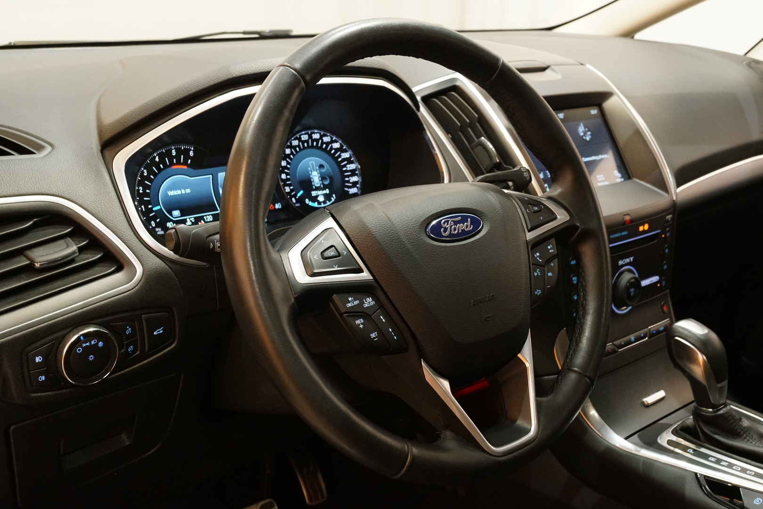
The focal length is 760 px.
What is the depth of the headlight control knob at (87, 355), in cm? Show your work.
Endpoints: (56, 355), (118, 355)
Real size ≈ 5.4 cm
Size in the image = 118 - 56 = 62 px
Depth = focal length × real size / size in the image = 760 × 5.4 / 62 = 66.2 cm
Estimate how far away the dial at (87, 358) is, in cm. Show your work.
Endpoints: (56, 354), (118, 354)
Real size ≈ 5.4 cm
Size in the image = 118 - 56 = 62 px
Depth = focal length × real size / size in the image = 760 × 5.4 / 62 = 66.2 cm
